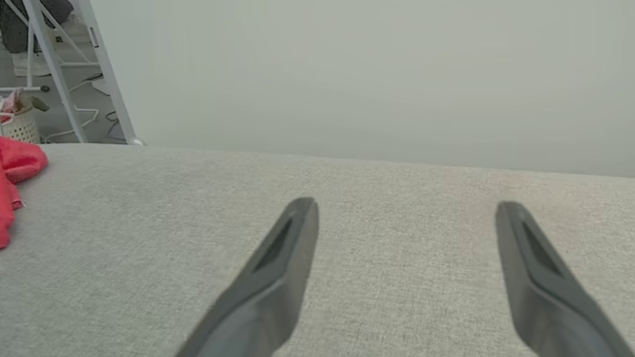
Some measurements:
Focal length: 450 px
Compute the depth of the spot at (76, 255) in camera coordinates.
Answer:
37.8 cm
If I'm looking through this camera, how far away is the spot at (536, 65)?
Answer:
55.3 cm
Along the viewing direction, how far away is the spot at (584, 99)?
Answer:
54.7 cm
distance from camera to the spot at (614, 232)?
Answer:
31.9 cm
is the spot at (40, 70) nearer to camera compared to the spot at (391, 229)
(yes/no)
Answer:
No
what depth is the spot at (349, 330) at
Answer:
26.9 cm
